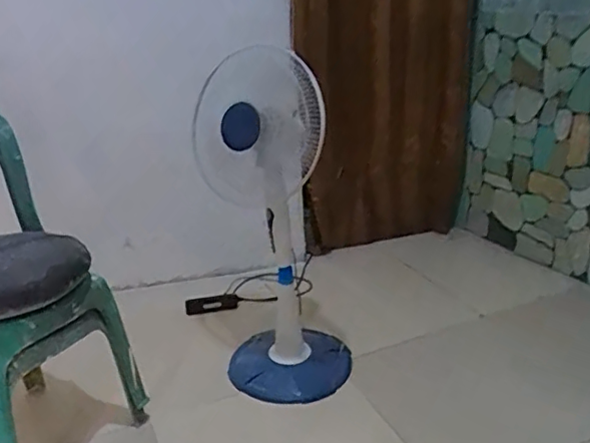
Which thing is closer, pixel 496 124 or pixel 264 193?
pixel 264 193

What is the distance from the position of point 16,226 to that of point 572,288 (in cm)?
216.8

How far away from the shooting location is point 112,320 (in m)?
1.505

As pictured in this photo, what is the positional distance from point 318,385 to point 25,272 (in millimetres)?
928

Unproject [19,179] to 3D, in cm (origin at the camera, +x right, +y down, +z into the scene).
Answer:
(-71.7, -10.8, 151.3)

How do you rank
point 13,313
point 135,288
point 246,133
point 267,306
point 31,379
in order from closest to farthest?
point 13,313
point 246,133
point 31,379
point 267,306
point 135,288

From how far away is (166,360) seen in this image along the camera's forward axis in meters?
2.233

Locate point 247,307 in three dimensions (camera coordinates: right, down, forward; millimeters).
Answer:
(-178, 323, 2194)

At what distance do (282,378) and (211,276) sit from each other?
22.88 inches

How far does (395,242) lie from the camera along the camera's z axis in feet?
8.818

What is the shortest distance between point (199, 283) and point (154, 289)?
0.188m

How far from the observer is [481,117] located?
8.169ft

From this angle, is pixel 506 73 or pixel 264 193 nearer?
pixel 264 193

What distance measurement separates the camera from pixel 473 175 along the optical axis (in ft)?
9.039

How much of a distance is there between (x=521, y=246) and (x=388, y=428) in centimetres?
147.1

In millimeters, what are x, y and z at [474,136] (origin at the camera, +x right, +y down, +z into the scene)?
(785, -371, 2545)

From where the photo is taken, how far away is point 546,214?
8.480 ft

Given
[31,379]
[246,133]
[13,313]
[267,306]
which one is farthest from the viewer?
[267,306]

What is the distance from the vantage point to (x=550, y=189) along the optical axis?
2512mm

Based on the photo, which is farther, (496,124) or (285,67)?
(496,124)

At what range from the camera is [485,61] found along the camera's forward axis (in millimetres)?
2253

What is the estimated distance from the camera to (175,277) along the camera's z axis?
2310mm

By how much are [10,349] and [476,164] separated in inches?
83.66
